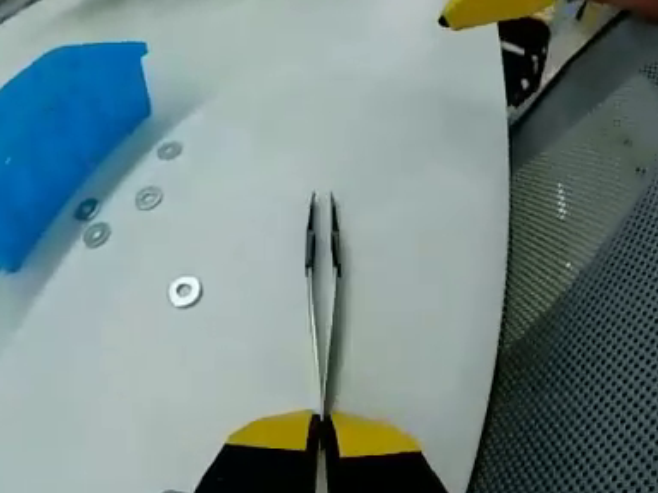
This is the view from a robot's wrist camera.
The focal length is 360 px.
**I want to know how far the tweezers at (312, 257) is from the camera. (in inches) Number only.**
6.5

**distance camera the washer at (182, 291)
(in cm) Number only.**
15.2

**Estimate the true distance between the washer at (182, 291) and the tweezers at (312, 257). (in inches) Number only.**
2.4

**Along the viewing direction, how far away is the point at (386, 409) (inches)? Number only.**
5.1

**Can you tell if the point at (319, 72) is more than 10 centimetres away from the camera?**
Yep.

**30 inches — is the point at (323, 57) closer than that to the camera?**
Yep.

